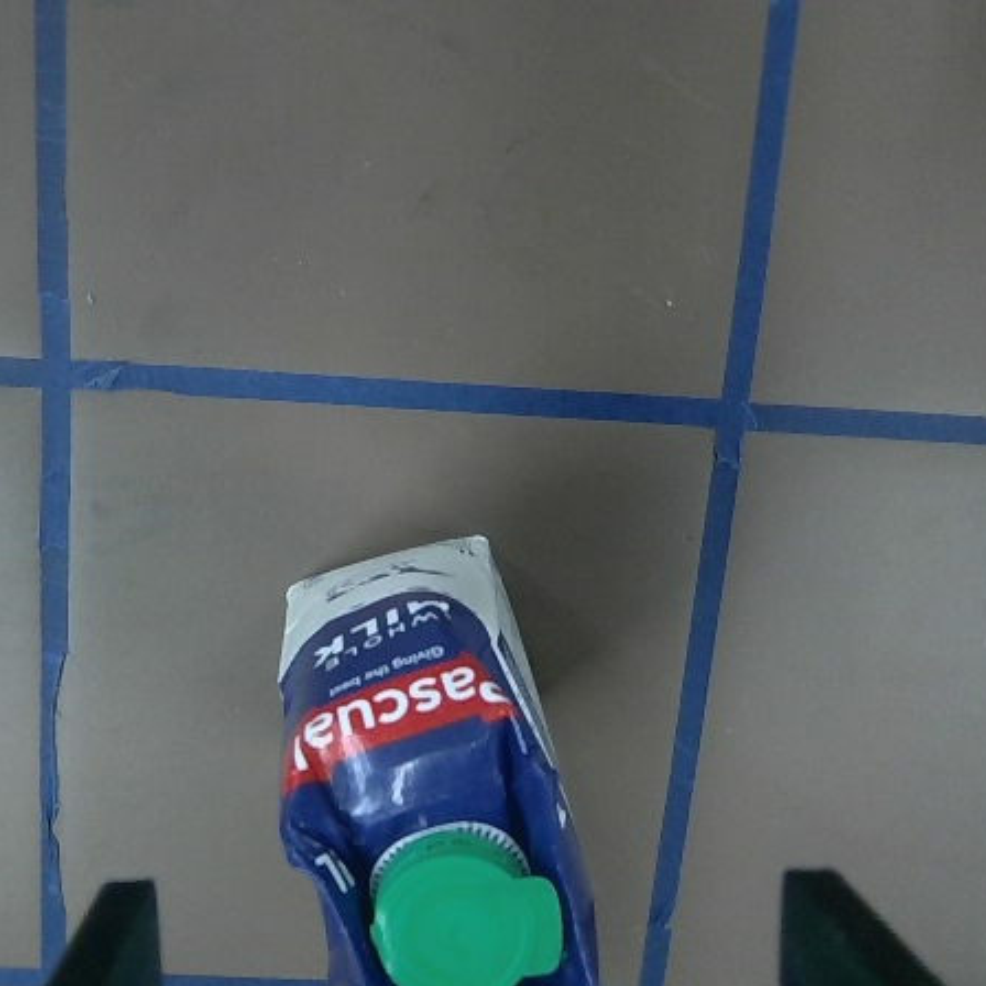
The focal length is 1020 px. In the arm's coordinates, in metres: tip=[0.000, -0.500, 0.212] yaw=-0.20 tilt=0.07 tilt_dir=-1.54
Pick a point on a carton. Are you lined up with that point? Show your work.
Carton: pixel (406, 703)
Going straight down, the gripper lands at: (447, 797)
Offset right in the picture ≈ -0.007 m
Offset up in the picture ≈ 0.014 m
Picture right, in the arm's axes = (cos(yaw), sin(yaw)) = (cos(-0.20), sin(-0.20)) = (0.980, -0.199)
Picture up, in the arm's axes = (-sin(yaw), cos(yaw)) = (0.199, 0.980)
Move = offset right × picture right + offset up × picture up = -0.007 × (0.980, -0.199) + 0.014 × (0.199, 0.980) = (-0.004, 0.015) m
Target = tip + move = (0.000, -0.500) + (-0.004, 0.015) = (-0.004, -0.485) m
Length of the move = √((-0.004)² + 0.015²) = 0.016 m
Lined up (within 0.02 m)? 0.016 < 0.02, so yes
